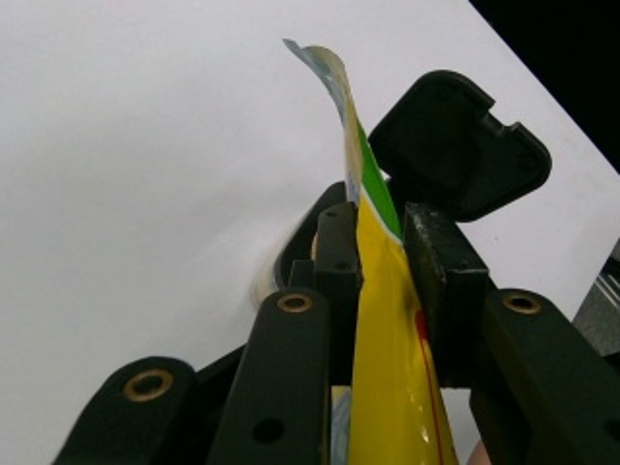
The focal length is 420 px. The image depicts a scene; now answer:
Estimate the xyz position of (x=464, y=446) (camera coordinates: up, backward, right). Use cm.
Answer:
(-15.5, -29.5, 11.1)

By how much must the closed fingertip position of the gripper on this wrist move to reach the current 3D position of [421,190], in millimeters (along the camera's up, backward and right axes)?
(24, -112, 42)

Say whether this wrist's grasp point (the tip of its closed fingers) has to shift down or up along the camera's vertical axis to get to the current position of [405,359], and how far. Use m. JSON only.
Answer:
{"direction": "down", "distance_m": 0.021}

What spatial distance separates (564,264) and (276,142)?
285mm

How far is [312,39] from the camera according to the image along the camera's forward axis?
35.6 cm

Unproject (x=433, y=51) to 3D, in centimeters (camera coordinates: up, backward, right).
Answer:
(17.5, -39.7, 11.9)

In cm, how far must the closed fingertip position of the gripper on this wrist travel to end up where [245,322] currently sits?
18.1

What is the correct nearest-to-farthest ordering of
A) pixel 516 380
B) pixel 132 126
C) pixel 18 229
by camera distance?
pixel 516 380, pixel 18 229, pixel 132 126

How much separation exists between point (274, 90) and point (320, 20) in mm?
89

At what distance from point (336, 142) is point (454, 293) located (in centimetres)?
27.1

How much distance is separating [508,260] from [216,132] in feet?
0.86

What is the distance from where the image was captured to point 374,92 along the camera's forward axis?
36.1 centimetres

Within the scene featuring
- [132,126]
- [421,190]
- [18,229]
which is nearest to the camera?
[421,190]

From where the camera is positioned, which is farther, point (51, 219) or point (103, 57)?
point (103, 57)

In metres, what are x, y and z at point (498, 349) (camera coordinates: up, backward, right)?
(-0.019, -0.067, 0.031)

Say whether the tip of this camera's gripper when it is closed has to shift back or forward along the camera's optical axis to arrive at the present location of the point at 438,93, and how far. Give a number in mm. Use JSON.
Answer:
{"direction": "forward", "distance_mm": 66}

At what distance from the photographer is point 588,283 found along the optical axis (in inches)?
14.81

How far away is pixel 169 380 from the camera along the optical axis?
0.06 meters

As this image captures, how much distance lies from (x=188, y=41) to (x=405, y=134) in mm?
203

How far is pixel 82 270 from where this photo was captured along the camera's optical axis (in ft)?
0.83

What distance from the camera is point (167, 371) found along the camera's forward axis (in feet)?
0.21

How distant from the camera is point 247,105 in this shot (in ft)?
1.04

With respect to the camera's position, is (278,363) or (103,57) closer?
(278,363)

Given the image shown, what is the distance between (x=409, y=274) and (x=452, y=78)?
0.357 ft

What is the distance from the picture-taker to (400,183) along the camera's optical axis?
227 millimetres

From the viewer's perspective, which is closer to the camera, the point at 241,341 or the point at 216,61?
the point at 241,341

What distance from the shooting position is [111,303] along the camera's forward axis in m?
0.25
